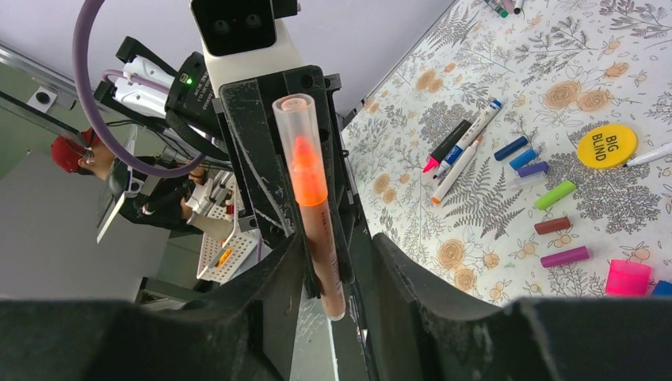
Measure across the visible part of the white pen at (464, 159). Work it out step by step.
Real span ~ 11.5 cm
Endpoints: (433, 202), (481, 136)
Apparent span = sqrt((481 - 433)**2 + (202 - 136)**2) = 82 px
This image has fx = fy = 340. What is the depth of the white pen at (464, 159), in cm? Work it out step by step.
Distance = focal length * real span / apparent span = 340 * 11.5 / 82 = 47.7 cm
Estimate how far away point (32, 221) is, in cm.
198.9
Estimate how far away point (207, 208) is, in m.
1.446
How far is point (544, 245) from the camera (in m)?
0.356
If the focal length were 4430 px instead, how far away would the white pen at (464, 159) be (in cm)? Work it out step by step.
Distance = focal length * real span / apparent span = 4430 * 11.5 / 82 = 621.3 cm
